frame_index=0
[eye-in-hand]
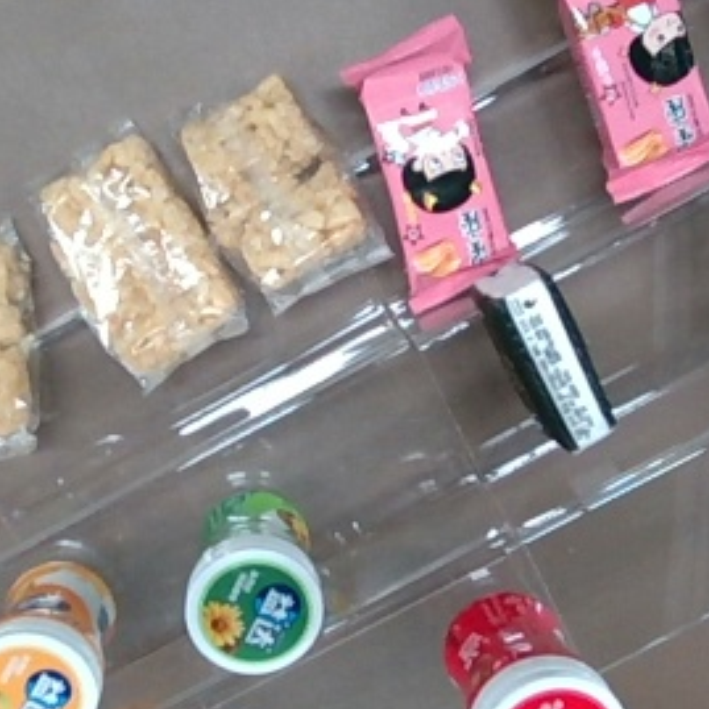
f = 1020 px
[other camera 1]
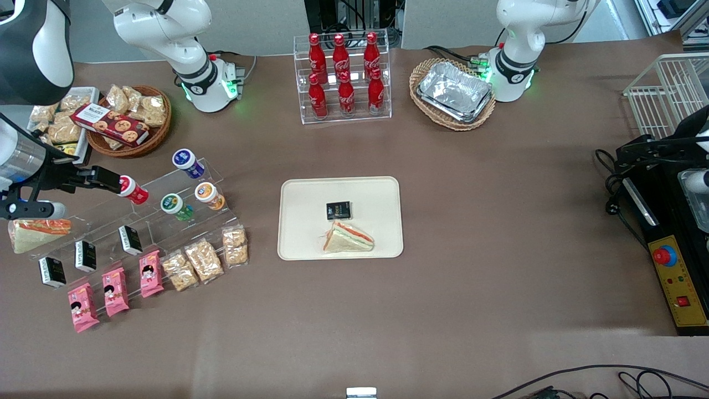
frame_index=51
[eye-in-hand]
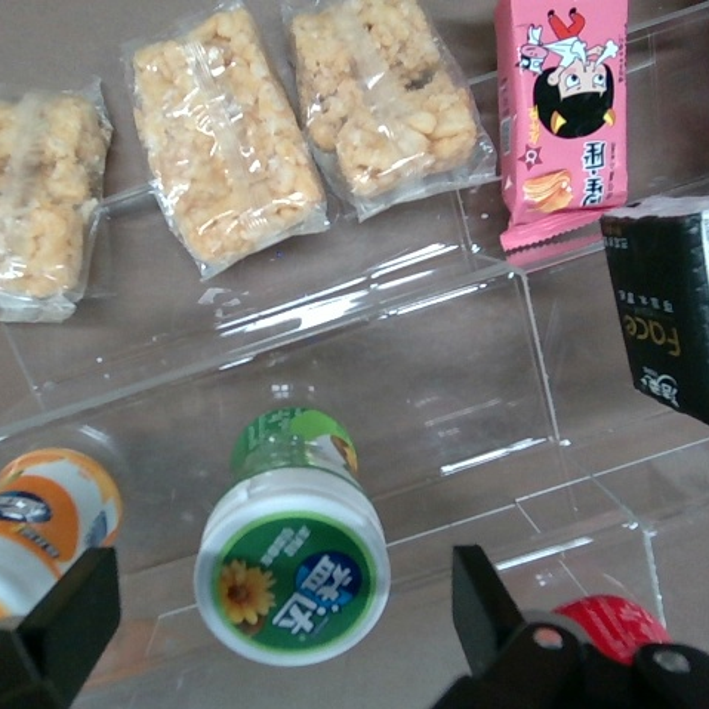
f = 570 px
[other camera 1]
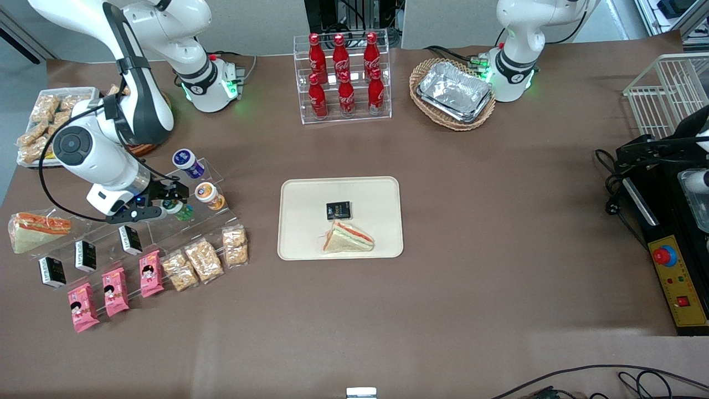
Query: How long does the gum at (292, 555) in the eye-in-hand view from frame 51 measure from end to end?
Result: 9.1 cm
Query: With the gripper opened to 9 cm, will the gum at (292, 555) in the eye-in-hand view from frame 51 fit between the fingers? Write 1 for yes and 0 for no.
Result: 1
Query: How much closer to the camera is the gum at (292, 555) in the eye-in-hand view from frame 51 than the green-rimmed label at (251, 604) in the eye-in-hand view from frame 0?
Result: 25.0 cm
